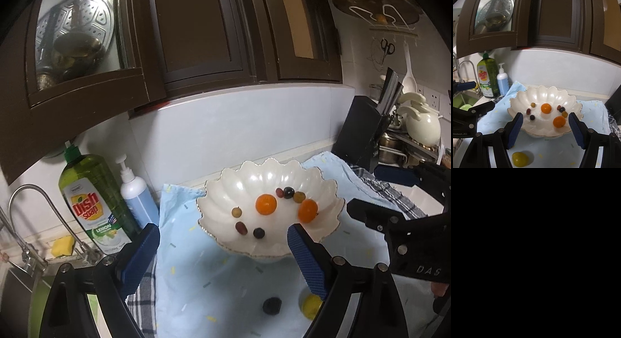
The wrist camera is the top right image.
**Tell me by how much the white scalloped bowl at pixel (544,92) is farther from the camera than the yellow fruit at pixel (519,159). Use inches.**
It's 11.1 in deeper.

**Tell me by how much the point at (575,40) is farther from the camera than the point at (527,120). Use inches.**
It's 5.0 in deeper.

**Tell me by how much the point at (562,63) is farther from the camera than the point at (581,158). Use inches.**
It's 8.8 in deeper.

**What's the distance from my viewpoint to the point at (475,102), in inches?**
I'd say 16.9 in.

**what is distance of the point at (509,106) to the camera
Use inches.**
Close to 15.0 in.

